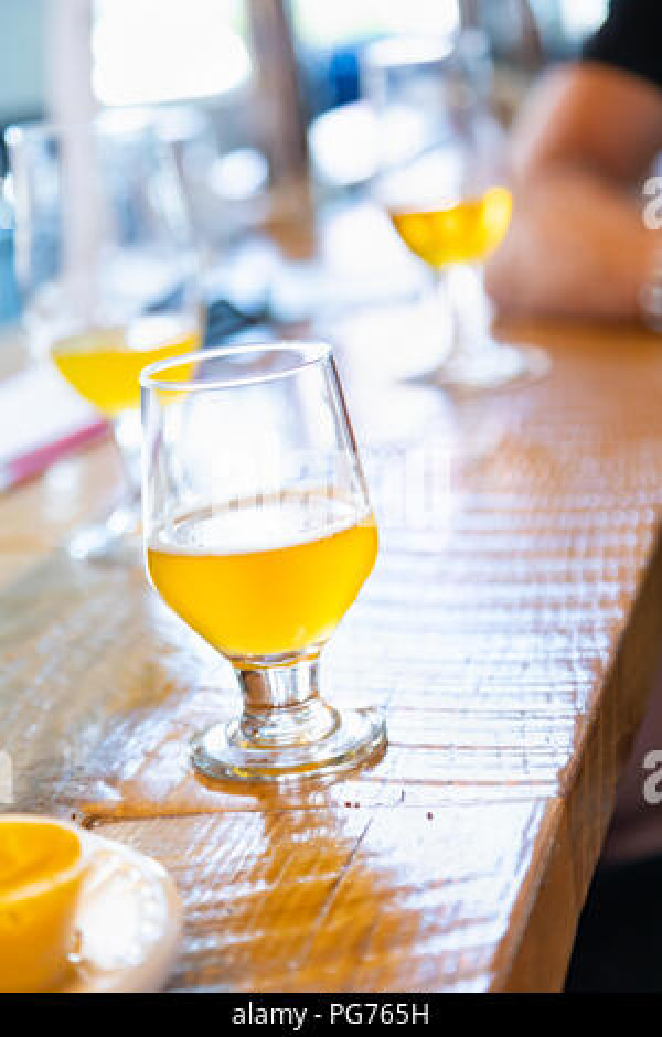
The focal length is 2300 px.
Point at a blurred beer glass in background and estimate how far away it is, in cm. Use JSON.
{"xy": [446, 197], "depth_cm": 123.2}
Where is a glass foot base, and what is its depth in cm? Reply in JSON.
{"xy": [290, 757], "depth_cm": 71.2}
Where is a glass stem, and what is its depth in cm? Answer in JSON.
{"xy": [283, 707], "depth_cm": 72.8}
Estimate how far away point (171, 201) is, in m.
1.062
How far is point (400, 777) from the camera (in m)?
0.696
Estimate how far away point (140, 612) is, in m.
0.875
